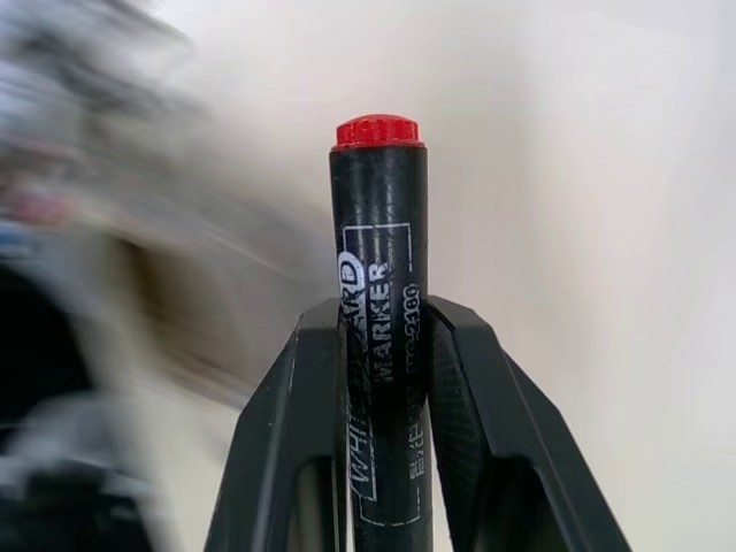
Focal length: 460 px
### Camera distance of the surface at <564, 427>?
approx. 6.2 cm

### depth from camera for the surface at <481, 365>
approx. 6.9 cm

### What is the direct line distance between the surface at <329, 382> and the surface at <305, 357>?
approx. 0.7 cm

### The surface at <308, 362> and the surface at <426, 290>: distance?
approx. 3.4 cm

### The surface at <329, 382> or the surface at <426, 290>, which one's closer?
the surface at <329, 382>

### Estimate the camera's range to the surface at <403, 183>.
approx. 8.3 cm

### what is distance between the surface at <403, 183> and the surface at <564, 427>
approx. 4.8 cm

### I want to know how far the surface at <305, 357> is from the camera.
approx. 6.9 cm

